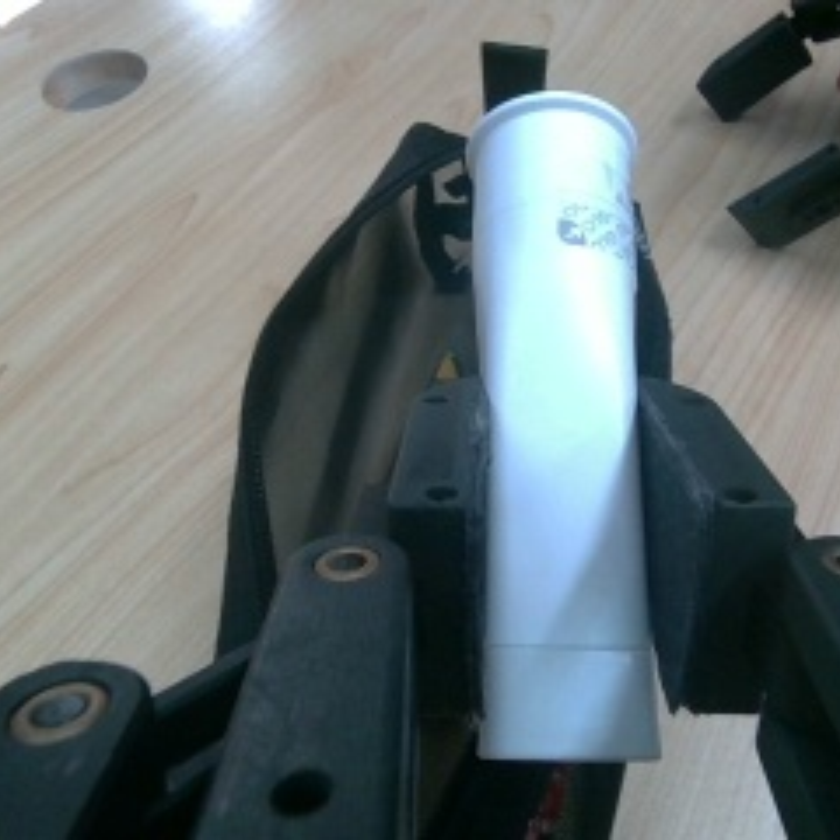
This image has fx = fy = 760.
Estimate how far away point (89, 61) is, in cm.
36.5
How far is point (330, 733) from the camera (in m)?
0.05
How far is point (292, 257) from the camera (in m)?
0.28
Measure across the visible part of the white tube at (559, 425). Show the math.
True size ~ 1.9 cm
Endpoints: (491, 427), (634, 424)
Size in pixels = sqrt((634 - 491)**2 + (427 - 424)**2) = 143 px
